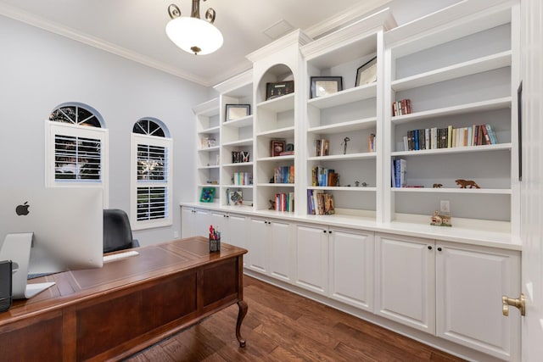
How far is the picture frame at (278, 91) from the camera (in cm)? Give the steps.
Opposite edges: (265, 92), (294, 89)
Actual size ~ 39.3 cm
Size in pixels = sqrt((294 - 265)**2 + (92 - 89)**2) = 29 px
Focal length ~ 240 px
Distance = focal length * actual size / size in pixels = 240 * 39.3 / 29 = 325.2 cm
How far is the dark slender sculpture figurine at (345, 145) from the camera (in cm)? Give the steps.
Opposite edges: (348, 136), (343, 154)
Actual size ~ 21.7 cm
Size in pixels = sqrt((348 - 343)**2 + (154 - 136)**2) = 19 px
Distance = focal length * actual size / size in pixels = 240 * 21.7 / 19 = 274.1 cm
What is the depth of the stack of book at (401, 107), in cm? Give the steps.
Opposite edges: (392, 108), (412, 108)
Actual size ~ 19.5 cm
Size in pixels = 412 - 392 = 20 px
Distance = focal length * actual size / size in pixels = 240 * 19.5 / 20 = 234.0 cm
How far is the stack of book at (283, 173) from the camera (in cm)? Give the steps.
Opposite edges: (273, 174), (294, 174)
Actual size ~ 29.3 cm
Size in pixels = 294 - 273 = 21 px
Distance = focal length * actual size / size in pixels = 240 * 29.3 / 21 = 334.9 cm
